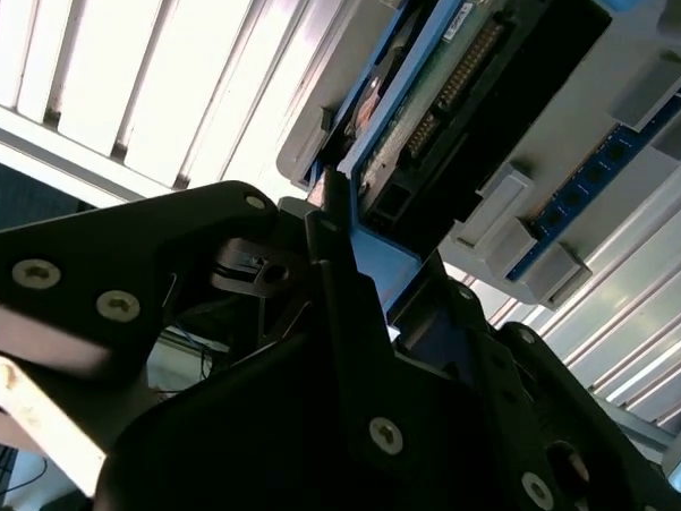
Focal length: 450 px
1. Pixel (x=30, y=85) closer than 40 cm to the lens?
yes
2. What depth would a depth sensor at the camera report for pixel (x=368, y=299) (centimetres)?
9.0 cm
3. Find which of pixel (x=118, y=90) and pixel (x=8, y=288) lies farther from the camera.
pixel (x=118, y=90)
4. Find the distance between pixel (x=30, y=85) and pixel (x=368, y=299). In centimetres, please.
25.9 cm
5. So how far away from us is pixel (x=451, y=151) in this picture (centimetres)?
10.6 cm
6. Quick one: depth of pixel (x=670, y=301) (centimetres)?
32.5 cm
